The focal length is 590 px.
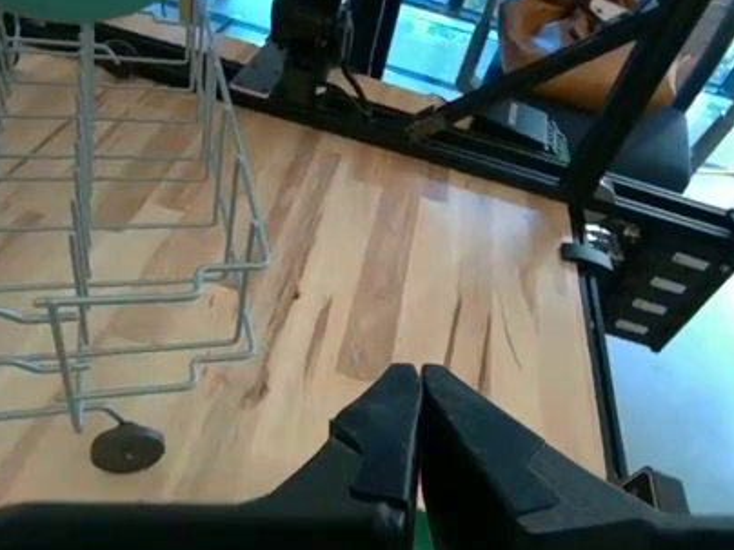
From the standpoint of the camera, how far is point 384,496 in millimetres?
60

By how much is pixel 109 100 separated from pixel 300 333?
0.40m

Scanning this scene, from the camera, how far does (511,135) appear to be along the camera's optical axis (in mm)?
801

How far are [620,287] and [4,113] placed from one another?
76.0 centimetres

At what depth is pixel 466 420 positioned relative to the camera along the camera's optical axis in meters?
0.08

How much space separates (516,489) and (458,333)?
483 millimetres

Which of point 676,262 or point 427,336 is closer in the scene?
point 427,336

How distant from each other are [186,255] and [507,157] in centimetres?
44.2

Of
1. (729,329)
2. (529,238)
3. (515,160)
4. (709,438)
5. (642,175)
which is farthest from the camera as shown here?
(729,329)

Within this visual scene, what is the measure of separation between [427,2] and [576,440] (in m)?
3.10

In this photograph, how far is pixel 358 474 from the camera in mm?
65

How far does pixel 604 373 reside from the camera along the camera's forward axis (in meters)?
0.55

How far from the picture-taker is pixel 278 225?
58.9 centimetres

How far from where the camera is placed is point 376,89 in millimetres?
834

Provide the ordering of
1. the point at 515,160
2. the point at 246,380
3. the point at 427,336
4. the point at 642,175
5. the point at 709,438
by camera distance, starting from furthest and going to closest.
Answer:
1. the point at 709,438
2. the point at 642,175
3. the point at 515,160
4. the point at 427,336
5. the point at 246,380

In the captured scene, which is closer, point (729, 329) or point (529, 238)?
point (529, 238)

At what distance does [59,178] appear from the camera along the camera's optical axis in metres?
0.54

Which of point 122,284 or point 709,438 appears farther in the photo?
point 709,438

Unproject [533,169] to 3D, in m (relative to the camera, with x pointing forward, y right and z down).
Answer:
(0.760, 0.211, -0.134)

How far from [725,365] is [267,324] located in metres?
1.50

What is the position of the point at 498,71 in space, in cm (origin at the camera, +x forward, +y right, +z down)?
(139.7, 30.7, -47.5)

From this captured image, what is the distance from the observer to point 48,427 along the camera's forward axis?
379 millimetres

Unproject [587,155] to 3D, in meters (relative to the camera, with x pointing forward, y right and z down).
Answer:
(0.704, 0.259, -0.141)
